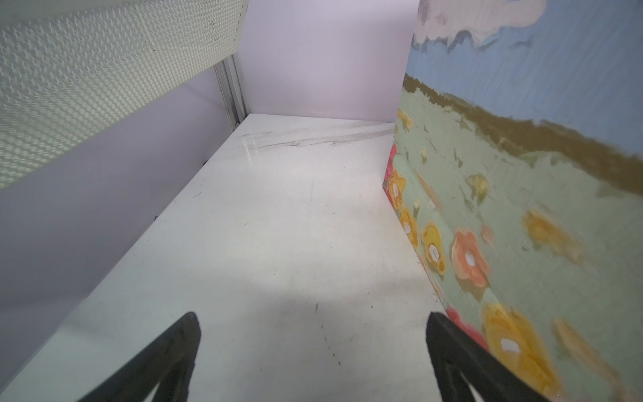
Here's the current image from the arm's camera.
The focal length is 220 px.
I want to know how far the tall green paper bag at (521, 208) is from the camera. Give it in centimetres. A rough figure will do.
Approximately 10cm.
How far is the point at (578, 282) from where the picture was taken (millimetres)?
Approximately 87mm.
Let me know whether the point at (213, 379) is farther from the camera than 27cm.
no
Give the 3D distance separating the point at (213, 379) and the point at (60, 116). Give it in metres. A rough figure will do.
0.17m or so.
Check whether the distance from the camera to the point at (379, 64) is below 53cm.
yes
